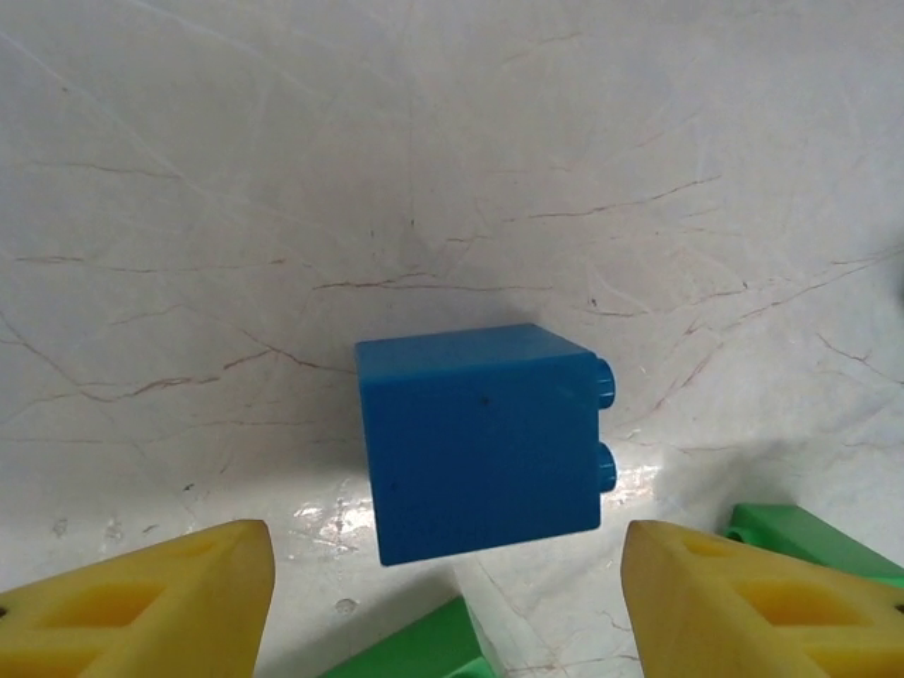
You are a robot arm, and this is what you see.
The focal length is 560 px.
Input: Before approaching the blue brick, how far must I move horizontally and vertically to be lined up? Answer in a sentence.
Output: You'd go 0.5 centimetres to the right and 1.9 centimetres up.
